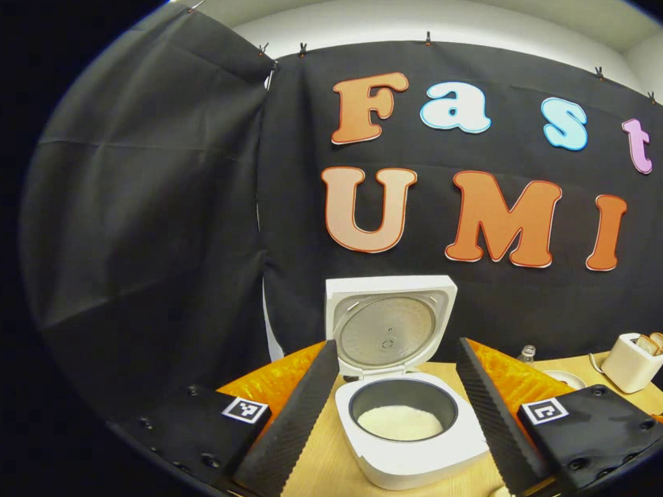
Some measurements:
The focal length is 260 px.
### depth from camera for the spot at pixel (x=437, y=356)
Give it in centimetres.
Depth: 77.1 centimetres.

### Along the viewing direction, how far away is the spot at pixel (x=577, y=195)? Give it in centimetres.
Maybe 50.2 centimetres.

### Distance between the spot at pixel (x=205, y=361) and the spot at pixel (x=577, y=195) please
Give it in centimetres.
About 138.0 centimetres.

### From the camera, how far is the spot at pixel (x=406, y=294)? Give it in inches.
Around 15.7 inches.

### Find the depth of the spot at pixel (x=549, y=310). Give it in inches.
23.1 inches.

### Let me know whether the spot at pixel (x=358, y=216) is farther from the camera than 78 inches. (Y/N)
N.

